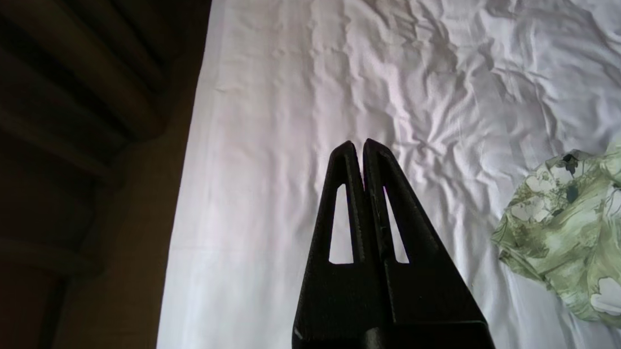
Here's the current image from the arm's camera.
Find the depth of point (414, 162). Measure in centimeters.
55.4 centimeters
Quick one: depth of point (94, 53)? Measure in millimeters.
1104 millimeters
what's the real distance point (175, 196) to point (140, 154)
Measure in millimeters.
255 millimeters
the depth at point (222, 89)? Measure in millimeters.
662 millimeters
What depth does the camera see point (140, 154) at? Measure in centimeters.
140.3 centimeters
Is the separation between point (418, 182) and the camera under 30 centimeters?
no
